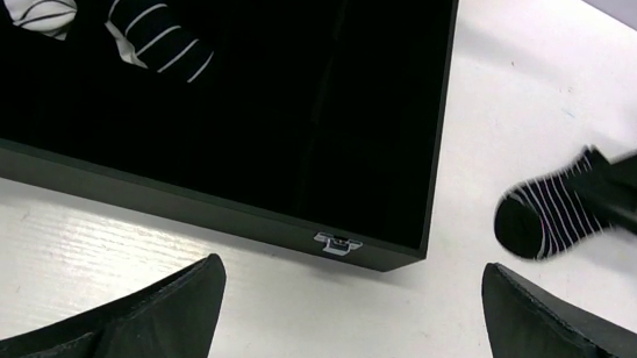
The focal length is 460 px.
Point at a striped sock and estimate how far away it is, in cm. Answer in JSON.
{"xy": [151, 40], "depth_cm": 31.3}
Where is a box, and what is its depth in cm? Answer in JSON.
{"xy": [306, 150], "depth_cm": 37.0}
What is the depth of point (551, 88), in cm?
51.9
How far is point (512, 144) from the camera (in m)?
0.476
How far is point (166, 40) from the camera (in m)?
0.317
